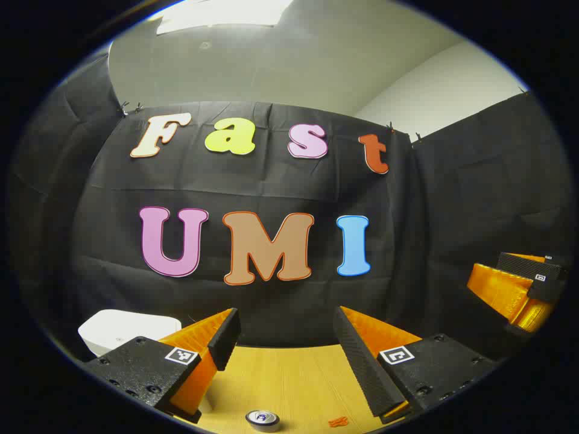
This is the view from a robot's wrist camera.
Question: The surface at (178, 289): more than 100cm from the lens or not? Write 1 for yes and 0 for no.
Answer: 0

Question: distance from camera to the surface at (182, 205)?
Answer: The surface at (182, 205) is at a depth of 64.8cm.

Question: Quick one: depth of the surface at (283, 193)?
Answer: From where the picture was taken, the surface at (283, 193) is about 72.8cm away.

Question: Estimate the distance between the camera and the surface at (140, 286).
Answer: In camera coordinates, the surface at (140, 286) has a depth of 54.0cm.

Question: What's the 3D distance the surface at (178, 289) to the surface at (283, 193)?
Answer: Taking depth into account, the surface at (178, 289) and the surface at (283, 193) are 59.2cm apart.

